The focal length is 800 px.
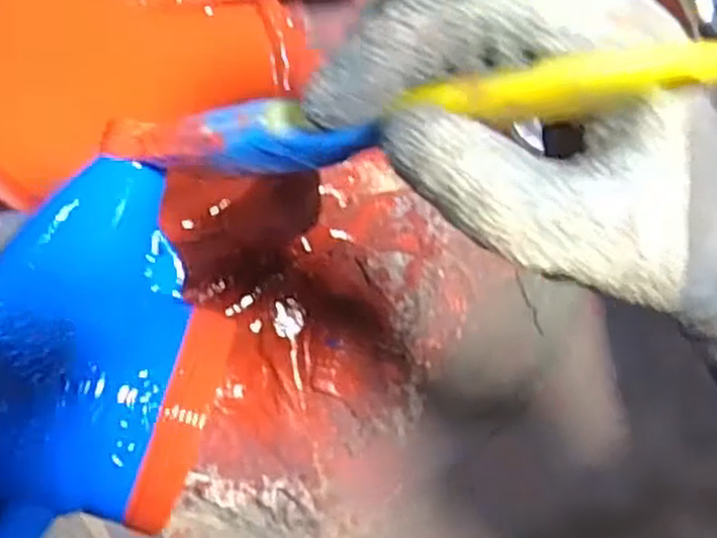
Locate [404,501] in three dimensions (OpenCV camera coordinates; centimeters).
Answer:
(3.9, 19.9, 68.2)

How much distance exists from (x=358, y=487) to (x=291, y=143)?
49.9 centimetres

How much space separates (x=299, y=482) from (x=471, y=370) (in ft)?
0.592

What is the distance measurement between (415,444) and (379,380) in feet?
0.219

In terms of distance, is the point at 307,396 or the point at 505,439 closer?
the point at 307,396

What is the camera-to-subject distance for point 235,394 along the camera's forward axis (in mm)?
628

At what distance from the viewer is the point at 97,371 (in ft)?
0.738

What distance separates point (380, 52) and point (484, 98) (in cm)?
2.7

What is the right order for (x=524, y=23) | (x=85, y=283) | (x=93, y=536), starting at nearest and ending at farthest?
(x=524, y=23)
(x=85, y=283)
(x=93, y=536)

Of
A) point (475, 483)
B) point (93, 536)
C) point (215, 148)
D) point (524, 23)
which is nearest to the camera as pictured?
point (524, 23)

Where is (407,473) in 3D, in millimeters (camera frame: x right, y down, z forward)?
(41, 174, 679)

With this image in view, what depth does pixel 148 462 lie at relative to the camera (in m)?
0.229

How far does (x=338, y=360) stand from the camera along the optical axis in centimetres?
64.2

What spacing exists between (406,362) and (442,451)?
0.299 ft

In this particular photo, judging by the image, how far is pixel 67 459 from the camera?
0.231 metres

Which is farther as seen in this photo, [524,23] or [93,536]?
[93,536]

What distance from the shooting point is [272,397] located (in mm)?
625

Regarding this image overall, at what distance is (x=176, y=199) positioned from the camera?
42.1cm

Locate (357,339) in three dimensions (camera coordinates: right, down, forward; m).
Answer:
(-0.001, 0.058, 0.656)

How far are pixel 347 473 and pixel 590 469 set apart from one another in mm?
226

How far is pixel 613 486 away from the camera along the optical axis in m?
0.727

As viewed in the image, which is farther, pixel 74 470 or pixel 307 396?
pixel 307 396

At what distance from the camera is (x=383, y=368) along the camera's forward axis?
2.161 feet
